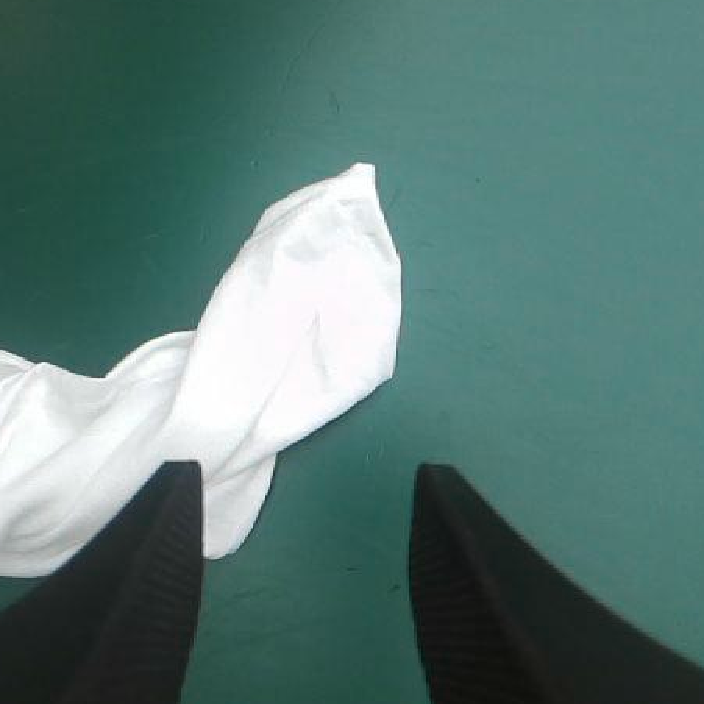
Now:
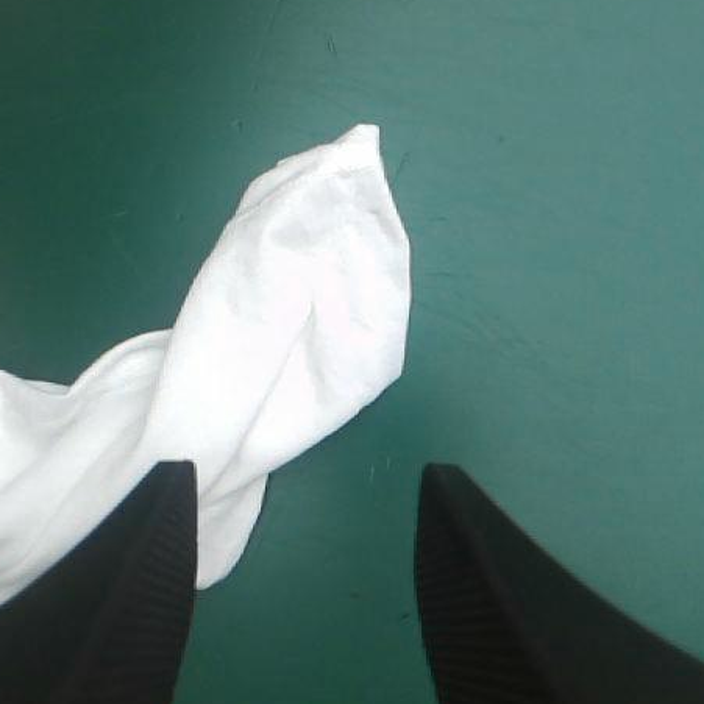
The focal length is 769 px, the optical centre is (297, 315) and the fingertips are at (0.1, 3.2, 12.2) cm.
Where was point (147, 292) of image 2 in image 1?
[175, 300]
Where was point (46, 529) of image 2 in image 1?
[84, 492]
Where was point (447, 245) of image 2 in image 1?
[432, 266]
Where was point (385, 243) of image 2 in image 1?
[380, 261]
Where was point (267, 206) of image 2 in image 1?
[280, 227]
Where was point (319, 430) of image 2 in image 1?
[321, 416]
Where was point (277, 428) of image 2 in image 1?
[285, 412]
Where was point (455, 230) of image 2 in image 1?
[439, 254]
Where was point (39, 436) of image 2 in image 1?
[79, 416]
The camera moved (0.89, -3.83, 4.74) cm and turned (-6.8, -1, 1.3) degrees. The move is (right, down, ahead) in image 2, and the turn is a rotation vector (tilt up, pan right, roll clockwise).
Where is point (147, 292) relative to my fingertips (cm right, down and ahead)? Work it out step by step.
Match in image 1: (175, 300)
Lens distortion: small
Without the rotation = (175, 300) rotated by (6.8, 1, -1.3) degrees = (186, 211)
Parallax in y = 211 - 292 = -81 px
Pixels from centre = 211 - 315 = -104 px
Depth = (focal length * move down - pixels from centre * move ahead) / parallax = (769 * (-3.83) - (-104) * 4.74) / (-81) = (-2945.27 - (-492.96)) / (-81) = -2452.31 / (-81) = 30.3 cm
Right of the camera = (x - centre x) * depth / focal length = (147 - 297) * 30.3 / 769 = -5.9 cm
Down from the camera = (y - centre y) * depth / focal length = (292 - 315) * 30.3 / 769 = -0.9 cm
From the fingertips = (right, down, depth) - fingertips = (-5.9, -0.9, 30.3) - (0.1, 3.2, 12.2) = (-6.0, -4.1, 18.1) cm
If I closed now, would that point be between the fingertips? no
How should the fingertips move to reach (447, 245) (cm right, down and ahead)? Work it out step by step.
Match in image 1: (432, 266)
Lens distortion: small
Without the rotation = (432, 266) rotated by (6.8, 1, -1.3) degrees = (446, 170)
Parallax in y = 170 - 245 = -75 px
Pixels from centre = 170 - 315 = -145 px
Depth = (focal length * move down - pixels from centre * move ahead) / parallax = (769 * (-3.83) - (-145) * 4.74) / (-75) = (-2945.27 - (-687.3)) / (-75) = -2257.97 / (-75) = 30.1 cm
Right of the camera = (x - centre x) * depth / focal length = (447 - 297) * 30.1 / 769 = 5.9 cm
Down from the camera = (y - centre y) * depth / focal length = (245 - 315) * 30.1 / 769 = -2.7 cm
From the fingertips = (right, down, depth) - fingertips = (5.9, -2.7, 30.1) - (0.1, 3.2, 12.2) = (5.8, -5.9, 17.9) cm
If I closed now, would that point be between the fingertips? no
